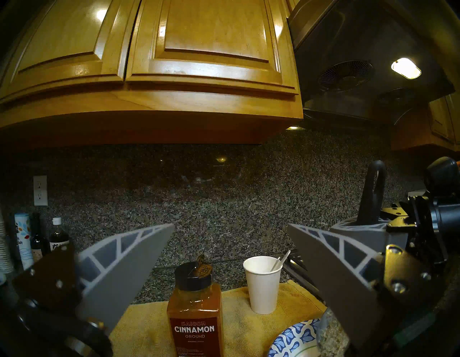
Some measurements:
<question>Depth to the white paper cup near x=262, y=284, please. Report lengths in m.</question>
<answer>0.342</answer>
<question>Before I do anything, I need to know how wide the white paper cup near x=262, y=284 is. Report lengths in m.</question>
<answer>0.069</answer>
